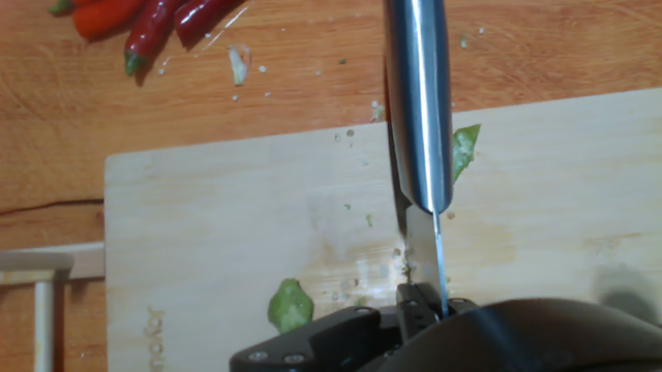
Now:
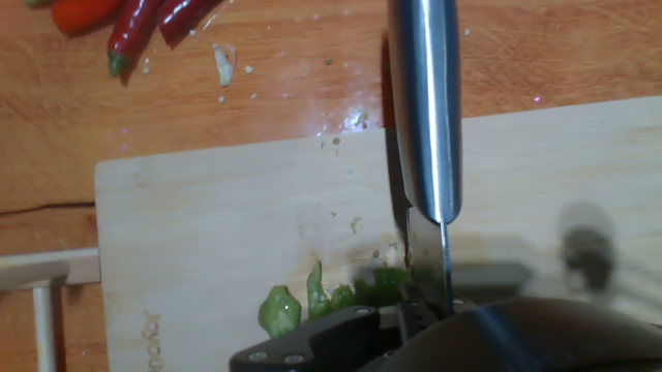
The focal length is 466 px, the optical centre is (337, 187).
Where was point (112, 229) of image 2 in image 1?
[119, 223]
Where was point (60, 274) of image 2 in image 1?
[63, 267]
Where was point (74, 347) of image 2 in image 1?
[73, 351]
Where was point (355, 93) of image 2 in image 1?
[369, 90]
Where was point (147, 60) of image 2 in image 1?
[164, 63]
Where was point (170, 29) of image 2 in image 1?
[186, 31]
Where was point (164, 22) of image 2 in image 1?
[181, 23]
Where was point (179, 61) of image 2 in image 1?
[195, 61]
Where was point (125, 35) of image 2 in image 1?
[142, 36]
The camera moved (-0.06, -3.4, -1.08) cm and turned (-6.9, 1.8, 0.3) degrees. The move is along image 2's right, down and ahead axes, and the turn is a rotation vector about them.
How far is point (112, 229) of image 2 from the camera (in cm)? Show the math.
Same point in image 1: (119, 223)
Lens distortion: small
Corrected for the turn = (119, 223) rotated by (6.9, -1.8, -0.3) degrees = (101, 168)
Parallax in y = 168 - 229 = -61 px
Pixels from centre = 168 - 187 = -19 px
Depth = (focal length * move down - pixels from centre * move ahead) / parallax = (466 * (-3.4) - (-19) * (-1.08)) / (-61) = (-1584.4 - 20.52) / (-61) = -1604.92 / (-61) = 26.3 cm
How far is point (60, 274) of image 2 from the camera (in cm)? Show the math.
Same point in image 1: (63, 267)
Lens distortion: small
Corrected for the turn = (63, 267) rotated by (6.9, -1.8, -0.3) degrees = (47, 213)
Parallax in y = 213 - 274 = -61 px
Pixels from centre = 213 - 187 = 26 px
Depth = (focal length * move down - pixels from centre * move ahead) / parallax = (466 * (-3.4) - 26 * (-1.08)) / (-61) = (-1584.4 - (-28.08)) / (-61) = -1556.32 / (-61) = 25.5 cm
